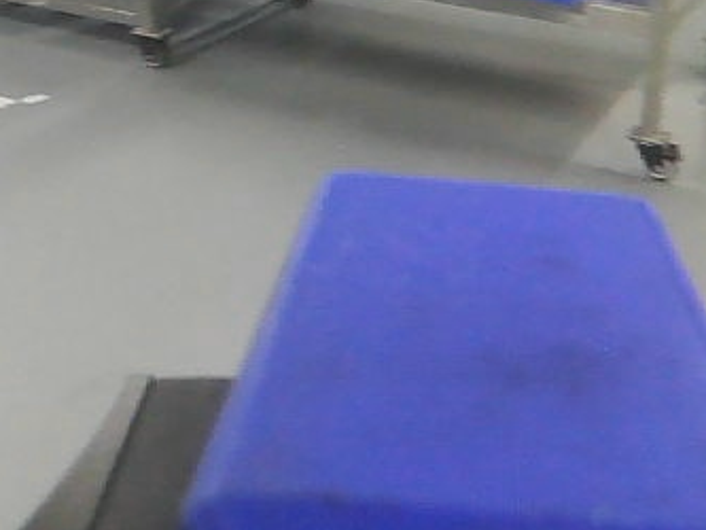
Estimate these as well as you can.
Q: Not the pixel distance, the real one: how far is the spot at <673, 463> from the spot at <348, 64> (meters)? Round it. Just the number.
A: 2.9
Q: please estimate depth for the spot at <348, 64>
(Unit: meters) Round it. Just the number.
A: 2.9
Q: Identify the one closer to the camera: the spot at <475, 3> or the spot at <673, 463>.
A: spot at <673, 463>
